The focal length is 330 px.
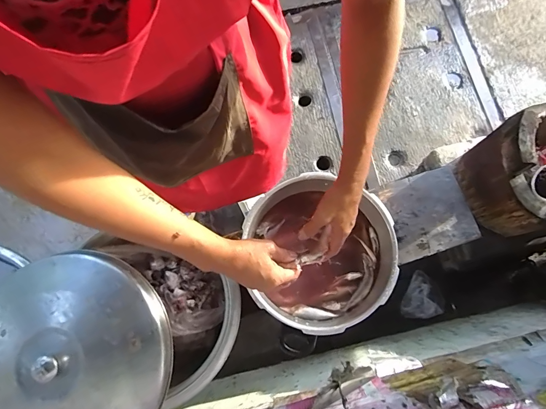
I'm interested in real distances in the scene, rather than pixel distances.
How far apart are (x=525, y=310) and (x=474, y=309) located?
0.154m

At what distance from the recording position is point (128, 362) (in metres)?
0.574

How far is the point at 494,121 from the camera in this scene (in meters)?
1.293

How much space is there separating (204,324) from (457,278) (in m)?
1.008

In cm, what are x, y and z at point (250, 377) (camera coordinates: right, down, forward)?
(-6.7, 54.4, 102.8)

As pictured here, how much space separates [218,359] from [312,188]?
0.381 m

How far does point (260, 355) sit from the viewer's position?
1.234 metres

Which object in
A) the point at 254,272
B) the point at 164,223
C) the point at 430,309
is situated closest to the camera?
the point at 164,223

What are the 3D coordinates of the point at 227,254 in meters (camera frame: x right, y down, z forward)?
(-0.057, 0.065, 0.423)

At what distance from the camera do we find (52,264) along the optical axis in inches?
25.00

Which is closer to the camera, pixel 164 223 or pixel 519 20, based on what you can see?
pixel 164 223

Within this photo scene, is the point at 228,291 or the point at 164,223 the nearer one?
the point at 164,223

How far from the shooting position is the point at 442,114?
1.334 m

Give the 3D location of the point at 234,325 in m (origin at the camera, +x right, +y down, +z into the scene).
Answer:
(-0.071, 0.229, 0.619)

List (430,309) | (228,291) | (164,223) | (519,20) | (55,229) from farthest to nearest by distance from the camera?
(519,20) → (55,229) → (430,309) → (228,291) → (164,223)

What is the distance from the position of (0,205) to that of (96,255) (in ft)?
3.184

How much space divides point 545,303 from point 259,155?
106.8 cm

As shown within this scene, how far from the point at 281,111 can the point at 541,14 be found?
67.24 inches

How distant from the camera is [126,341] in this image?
1.903ft

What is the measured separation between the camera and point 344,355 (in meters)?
1.038

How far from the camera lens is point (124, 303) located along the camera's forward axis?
592mm

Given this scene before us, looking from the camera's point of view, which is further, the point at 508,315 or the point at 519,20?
the point at 519,20

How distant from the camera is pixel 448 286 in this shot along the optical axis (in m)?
1.198
